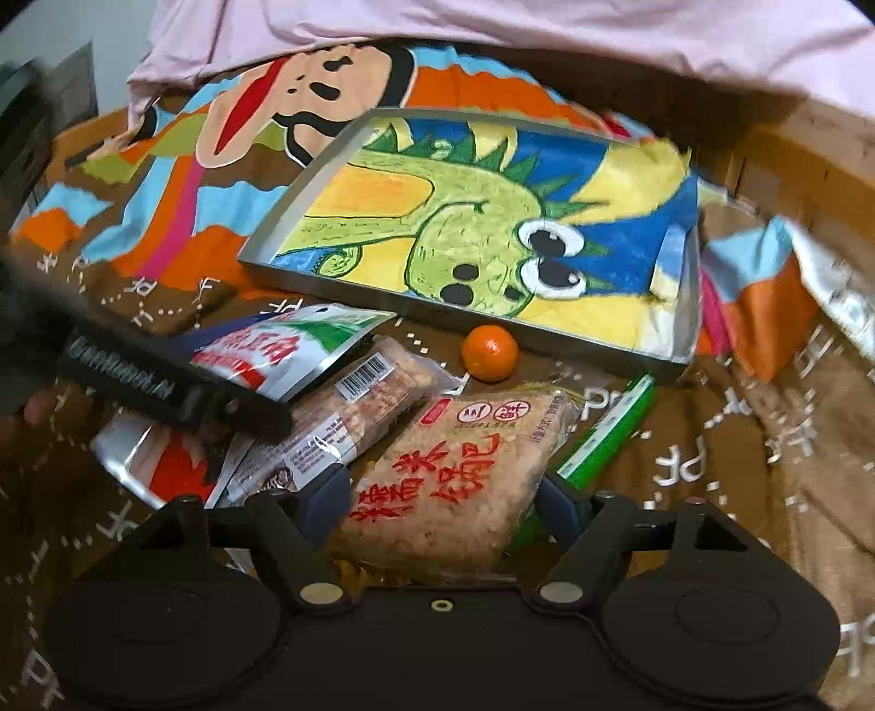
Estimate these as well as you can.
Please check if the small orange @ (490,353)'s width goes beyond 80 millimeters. no
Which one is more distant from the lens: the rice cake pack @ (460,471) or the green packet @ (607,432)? green packet
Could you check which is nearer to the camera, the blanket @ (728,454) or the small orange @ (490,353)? blanket
